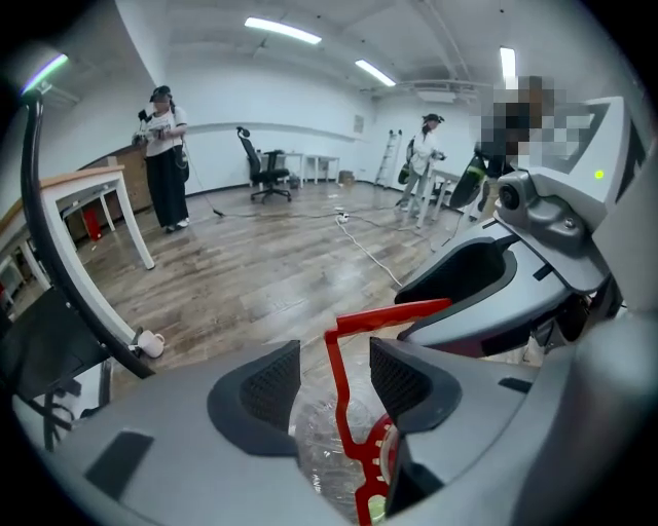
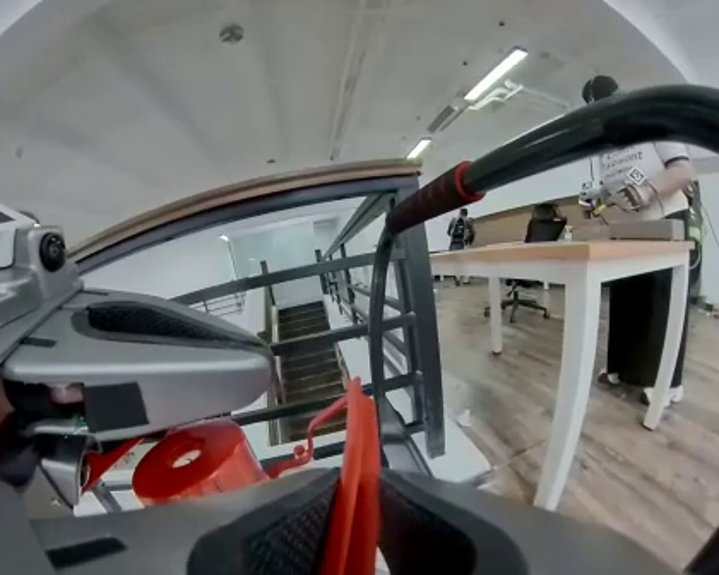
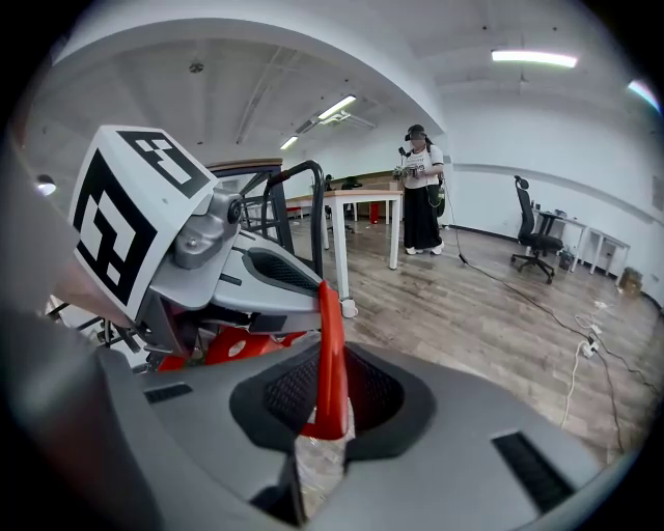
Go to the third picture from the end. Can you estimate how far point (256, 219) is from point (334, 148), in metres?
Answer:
4.02 m.
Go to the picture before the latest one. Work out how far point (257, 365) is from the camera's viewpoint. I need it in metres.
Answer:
0.11 m.
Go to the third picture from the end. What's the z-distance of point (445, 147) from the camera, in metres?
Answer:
3.04 m.
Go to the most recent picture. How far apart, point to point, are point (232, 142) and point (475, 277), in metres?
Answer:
7.63 m.
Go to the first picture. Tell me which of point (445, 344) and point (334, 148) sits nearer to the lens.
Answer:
Point (445, 344).
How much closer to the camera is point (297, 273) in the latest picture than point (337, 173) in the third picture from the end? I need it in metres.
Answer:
4.30 m.
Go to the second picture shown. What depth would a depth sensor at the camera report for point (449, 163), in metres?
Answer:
6.43 m.
